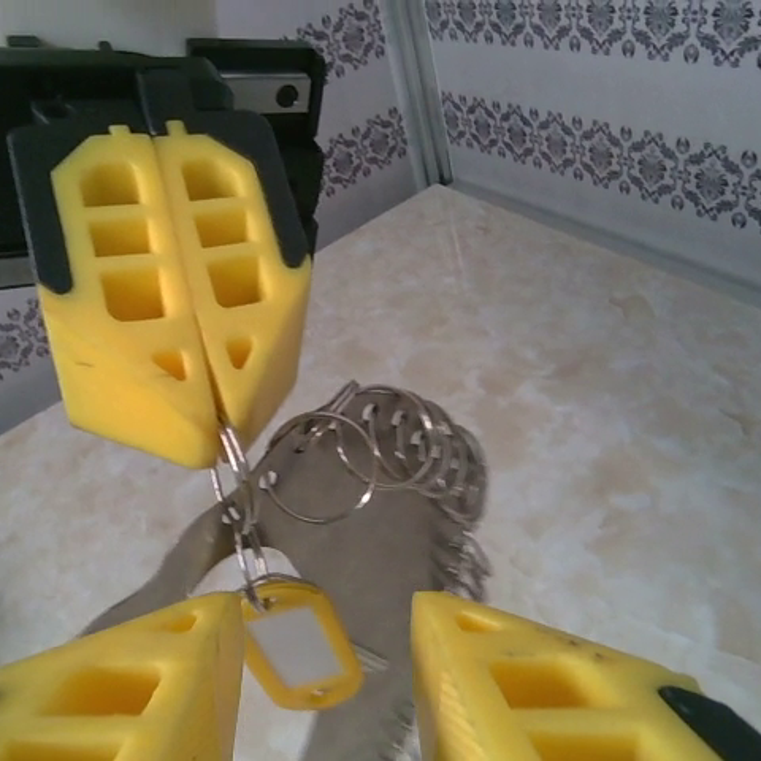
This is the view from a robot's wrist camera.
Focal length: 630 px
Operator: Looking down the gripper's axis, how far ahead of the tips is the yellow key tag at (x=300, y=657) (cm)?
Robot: About 2.2 centimeters
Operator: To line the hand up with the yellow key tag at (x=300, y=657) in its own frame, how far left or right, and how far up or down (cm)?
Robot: 0.5 centimeters left; 3.2 centimeters down
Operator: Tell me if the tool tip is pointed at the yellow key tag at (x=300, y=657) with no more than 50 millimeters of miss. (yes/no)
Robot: Yes
